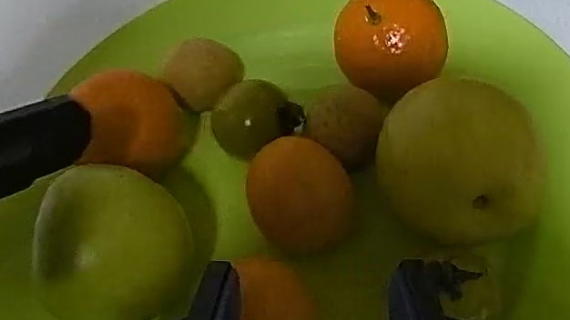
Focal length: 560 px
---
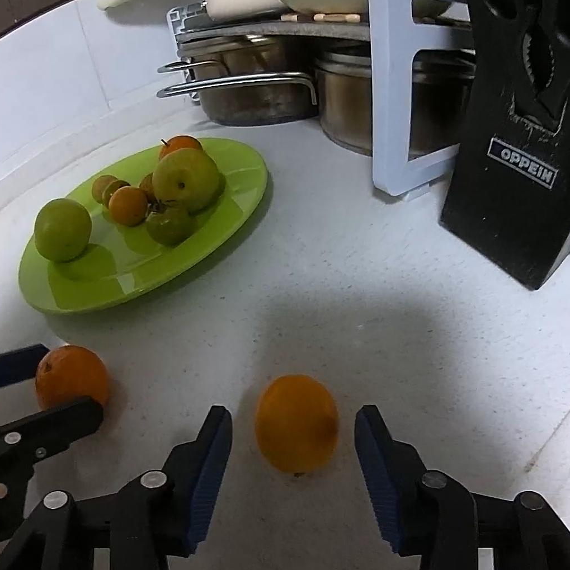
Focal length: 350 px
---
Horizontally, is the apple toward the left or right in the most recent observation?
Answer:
Left
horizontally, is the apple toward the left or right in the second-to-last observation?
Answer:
Right
